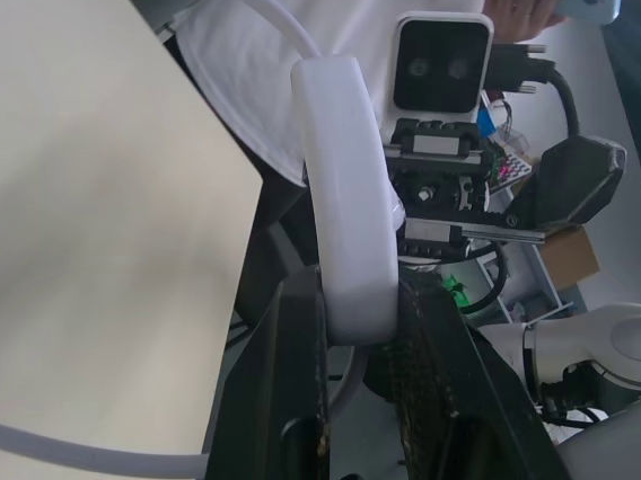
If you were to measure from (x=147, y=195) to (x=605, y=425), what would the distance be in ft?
1.346

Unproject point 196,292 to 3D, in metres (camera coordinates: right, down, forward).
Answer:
(-0.115, 0.049, 0.414)

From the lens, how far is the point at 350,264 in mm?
83

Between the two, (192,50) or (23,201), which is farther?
(192,50)

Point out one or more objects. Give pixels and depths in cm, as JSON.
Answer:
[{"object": "switch", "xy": [343, 227], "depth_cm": 8.3}]

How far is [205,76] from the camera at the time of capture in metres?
0.677

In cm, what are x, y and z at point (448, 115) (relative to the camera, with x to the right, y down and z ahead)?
(5.9, -5.8, 20.7)

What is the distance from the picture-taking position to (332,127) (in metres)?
0.087

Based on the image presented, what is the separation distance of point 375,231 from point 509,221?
0.138m

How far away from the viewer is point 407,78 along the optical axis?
0.676 feet

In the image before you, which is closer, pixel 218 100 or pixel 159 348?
pixel 159 348

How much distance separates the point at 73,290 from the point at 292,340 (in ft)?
0.897

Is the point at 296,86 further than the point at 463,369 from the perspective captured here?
Yes

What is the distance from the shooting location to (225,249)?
50.0cm

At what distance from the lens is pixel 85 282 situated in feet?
0.992

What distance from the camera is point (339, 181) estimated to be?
85 mm

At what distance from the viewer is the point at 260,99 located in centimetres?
69.8

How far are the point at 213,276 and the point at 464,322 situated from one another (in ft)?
1.322
